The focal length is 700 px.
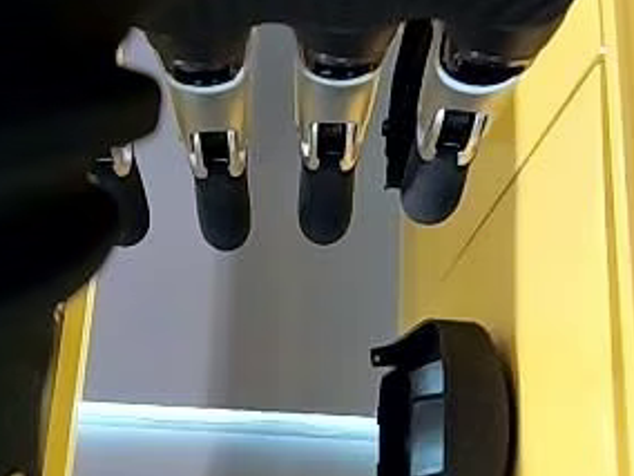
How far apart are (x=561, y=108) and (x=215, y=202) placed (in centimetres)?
25.5

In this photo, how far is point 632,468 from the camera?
280mm

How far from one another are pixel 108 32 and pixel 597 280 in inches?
11.65

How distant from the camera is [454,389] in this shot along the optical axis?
387 mm

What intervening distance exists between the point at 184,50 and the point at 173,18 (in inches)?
2.10

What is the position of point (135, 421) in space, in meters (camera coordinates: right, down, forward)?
(-0.287, 0.287, 1.071)

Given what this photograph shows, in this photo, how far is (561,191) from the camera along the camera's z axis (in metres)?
0.37

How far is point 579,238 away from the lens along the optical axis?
0.34 meters

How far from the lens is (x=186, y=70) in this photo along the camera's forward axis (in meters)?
0.15

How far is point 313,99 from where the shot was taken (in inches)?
6.34

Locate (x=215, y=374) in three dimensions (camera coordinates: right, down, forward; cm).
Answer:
(-16.4, 21.9, 111.3)

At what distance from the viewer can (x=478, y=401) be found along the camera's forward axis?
38.5 cm

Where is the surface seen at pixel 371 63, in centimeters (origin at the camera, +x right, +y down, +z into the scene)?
(1.1, -3.5, 15.1)

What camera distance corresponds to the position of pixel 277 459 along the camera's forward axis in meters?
1.06

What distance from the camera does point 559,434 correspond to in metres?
0.34

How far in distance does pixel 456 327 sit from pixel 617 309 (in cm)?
12.2

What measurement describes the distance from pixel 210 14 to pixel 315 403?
1.05 meters

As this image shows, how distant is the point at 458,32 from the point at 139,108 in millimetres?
61
